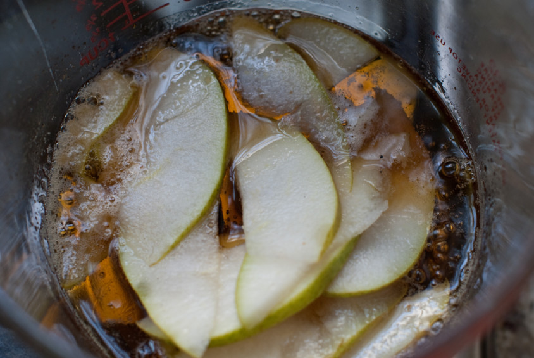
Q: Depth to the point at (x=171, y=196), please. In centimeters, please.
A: The distance from the camera to the point at (x=171, y=196) is 18.5 centimeters.
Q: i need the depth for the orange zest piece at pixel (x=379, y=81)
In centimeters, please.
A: The orange zest piece at pixel (x=379, y=81) is at a depth of 21.1 centimeters.
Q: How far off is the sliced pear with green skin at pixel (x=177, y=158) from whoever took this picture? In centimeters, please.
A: From the lens, the sliced pear with green skin at pixel (x=177, y=158) is about 18.9 centimeters away.
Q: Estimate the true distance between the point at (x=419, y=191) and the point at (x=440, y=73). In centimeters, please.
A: The estimated distance from the point at (x=440, y=73) to the point at (x=419, y=191) is 4.6 centimeters.
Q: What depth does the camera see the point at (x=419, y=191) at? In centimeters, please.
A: The estimated depth of the point at (x=419, y=191) from the camera is 19.2 centimeters.
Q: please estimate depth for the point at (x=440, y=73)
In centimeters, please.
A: The z-distance from the camera to the point at (x=440, y=73) is 21.8 centimeters.
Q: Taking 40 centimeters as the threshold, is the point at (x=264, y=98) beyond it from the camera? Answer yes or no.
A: No.
